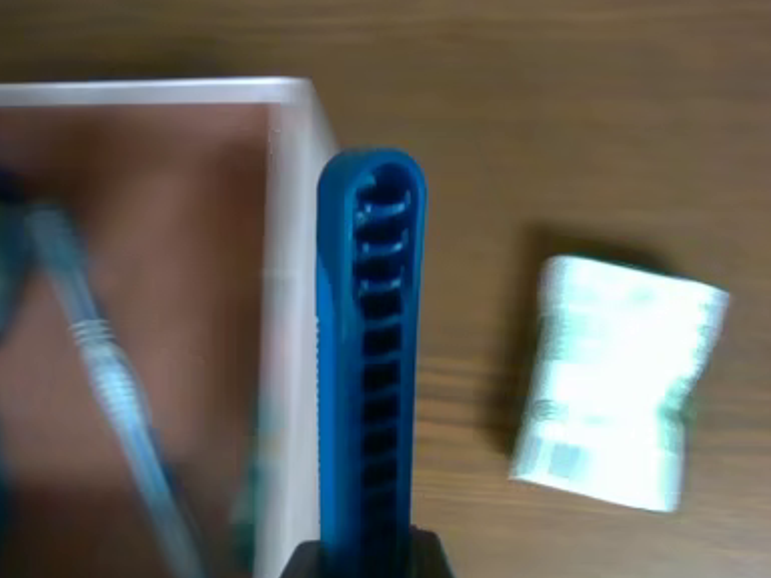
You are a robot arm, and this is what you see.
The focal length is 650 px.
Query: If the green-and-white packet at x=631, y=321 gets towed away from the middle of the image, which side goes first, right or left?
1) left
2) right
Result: 2) right
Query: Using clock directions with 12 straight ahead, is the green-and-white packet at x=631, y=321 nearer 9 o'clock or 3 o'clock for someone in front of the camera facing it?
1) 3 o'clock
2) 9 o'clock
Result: 2) 9 o'clock
